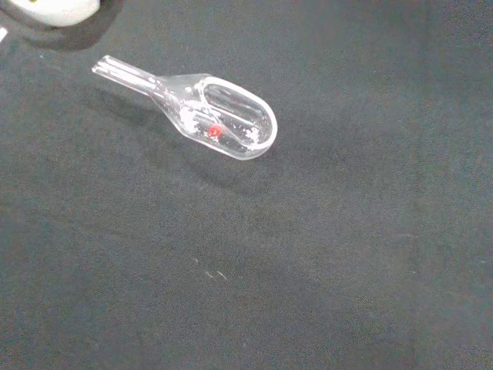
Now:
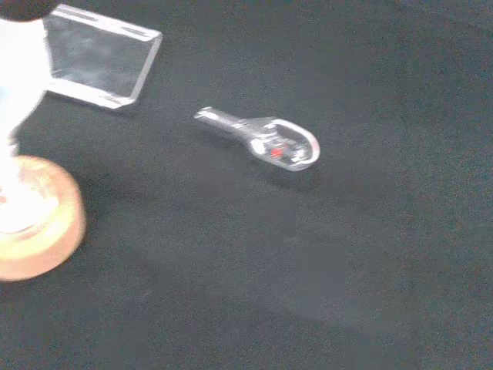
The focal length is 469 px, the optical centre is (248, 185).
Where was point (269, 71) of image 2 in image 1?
[223, 8]
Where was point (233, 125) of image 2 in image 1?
[146, 85]
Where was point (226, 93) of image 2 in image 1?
[151, 38]
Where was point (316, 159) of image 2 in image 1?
[273, 142]
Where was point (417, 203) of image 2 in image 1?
[430, 215]
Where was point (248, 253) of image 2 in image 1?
[142, 295]
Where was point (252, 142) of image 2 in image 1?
[175, 113]
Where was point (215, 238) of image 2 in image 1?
[90, 269]
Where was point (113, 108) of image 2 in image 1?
out of view
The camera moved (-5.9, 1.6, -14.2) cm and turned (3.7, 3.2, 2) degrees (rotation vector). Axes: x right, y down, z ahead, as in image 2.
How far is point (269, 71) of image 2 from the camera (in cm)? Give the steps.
Match in image 1: (223, 8)
Lens distortion: small
With the camera's turn undone = (223, 8) rotated by (-3.7, -3.2, -2) degrees = (192, 42)
Shift in x = 192 - 269 = -77 px
Pixels from centre = 192 - 248 = -56 px
Depth = (focal length × move right - pixels from centre × move ahead) / shift = (469 × (-5.9) - (-56) × (-14.2)) / (-77) = (-2767.1 - 795.2) / (-77) = -3562.3 / (-77) = 46.3 cm
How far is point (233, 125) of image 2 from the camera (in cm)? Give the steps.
Match in image 1: (146, 85)
Lens distortion: small
With the camera's turn undone = (146, 85) rotated by (-3.7, -3.2, -2) degrees = (117, 119)
Shift in x = 117 - 233 = -116 px
Pixels from centre = 117 - 248 = -131 px
Depth = (focal length × move right - pixels from centre × move ahead) / shift = (469 × (-5.9) - (-131) × (-14.2)) / (-116) = (-2767.1 - 1860.2) / (-116) = -4627.3 / (-116) = 39.9 cm
